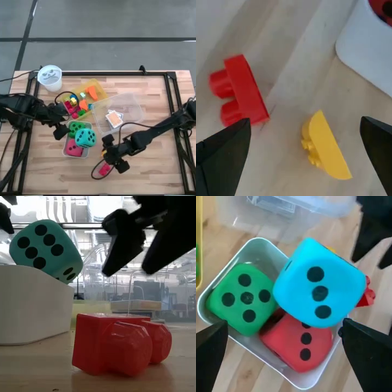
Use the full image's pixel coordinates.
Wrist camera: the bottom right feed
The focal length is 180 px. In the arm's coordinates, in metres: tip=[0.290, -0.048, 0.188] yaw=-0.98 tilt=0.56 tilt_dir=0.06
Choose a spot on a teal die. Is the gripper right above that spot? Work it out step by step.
Teal die: pixel (318, 290)
Going straight down, the gripper lands at: (247, 321)
Error right in the picture ≈ 0.062 m
Error up in the picture ≈ 0.033 m
Picture right, in the arm's axes = (cos(yaw), sin(yaw)) = (cos(-0.98), sin(-0.98)) = (0.557, -0.830)
Picture up, in the arm's axes = (-sin(yaw), cos(yaw)) = (0.830, 0.557)
Move = error right × picture right + error up × picture up = 0.062 × (0.557, -0.830) + 0.033 × (0.830, 0.557) = (0.062, -0.033) m
Target = tip + move = (0.290, -0.048) + (0.062, -0.033) = (0.352, -0.081) m
Distance to move = √(0.062² + (-0.033)²) = 0.070 m
Lined up (within 0.02 m)? 0.070 ≥ 0.02, so no
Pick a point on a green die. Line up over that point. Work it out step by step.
Green die: pixel (242, 299)
Going straight down, the gripper lands at: (247, 321)
Error right in the picture ≈ -0.008 m
Error up in the picture ≈ 0.028 m
Picture right, in the arm's axes = (cos(yaw), sin(yaw)) = (cos(-0.98), sin(-0.98)) = (0.557, -0.830)
Picture up, in the arm's axes = (-sin(yaw), cos(yaw)) = (0.830, 0.557)
Move = error right × picture right + error up × picture up = -0.008 × (0.557, -0.830) + 0.028 × (0.830, 0.557) = (0.019, 0.022) m
Target = tip + move = (0.290, -0.048) + (0.019, 0.022) = (0.309, -0.026) m
Distance to move = √(0.019² + 0.022²) = 0.029 m
Already lined up (within 0.02 m)? 0.029 ≥ 0.02, so no
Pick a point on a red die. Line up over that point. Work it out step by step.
Red die: pixel (302, 340)
Going straight down, the gripper lands at: (247, 321)
Error right in the picture ≈ 0.076 m
Error up in the picture ≈ -0.026 m
Picture right, in the arm's axes = (cos(yaw), sin(yaw)) = (cos(-0.98), sin(-0.98)) = (0.557, -0.830)
Picture up, in the arm's axes = (-sin(yaw), cos(yaw)) = (0.830, 0.557)
Move = error right × picture right + error up × picture up = 0.076 × (0.557, -0.830) + (-0.026) × (0.830, 0.557) = (0.021, -0.078) m
Target = tip + move = (0.290, -0.048) + (0.021, -0.078) = (0.311, -0.126) m
Distance to move = √(0.021² + (-0.078)²) = 0.081 m
Already lined up (within 0.02 m)? 0.081 ≥ 0.02, so no
